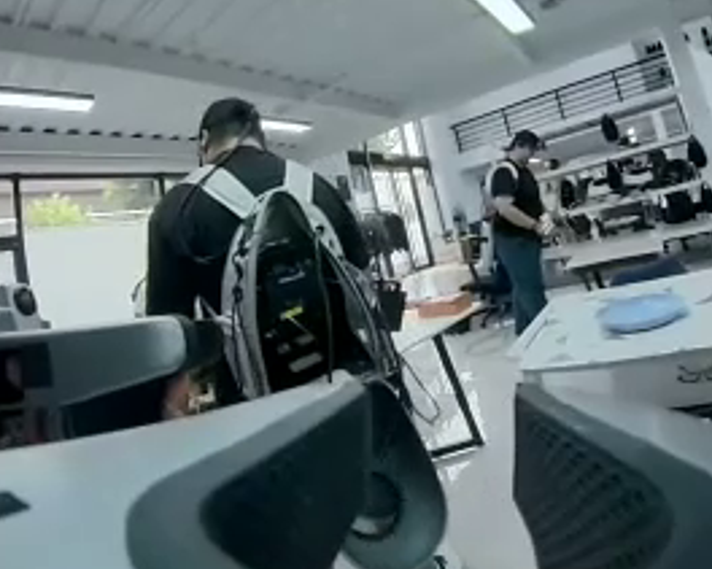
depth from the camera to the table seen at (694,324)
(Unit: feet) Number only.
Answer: 2.5
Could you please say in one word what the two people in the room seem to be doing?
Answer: Working
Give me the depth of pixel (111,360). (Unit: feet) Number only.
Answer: 0.6
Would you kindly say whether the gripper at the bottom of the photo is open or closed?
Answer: The gripper is open, with a clear gap between its jaws.
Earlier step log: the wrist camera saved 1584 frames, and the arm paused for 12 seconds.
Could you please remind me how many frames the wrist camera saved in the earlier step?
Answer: The wrist camera saved 1584 frames.
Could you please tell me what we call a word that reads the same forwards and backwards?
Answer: A word that reads the same forwards and backwards is called a palindrome.
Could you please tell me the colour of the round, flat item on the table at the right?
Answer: The round, flat item is light blue.
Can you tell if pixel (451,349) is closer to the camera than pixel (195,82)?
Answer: no
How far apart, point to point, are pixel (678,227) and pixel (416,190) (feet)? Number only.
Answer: 11.1
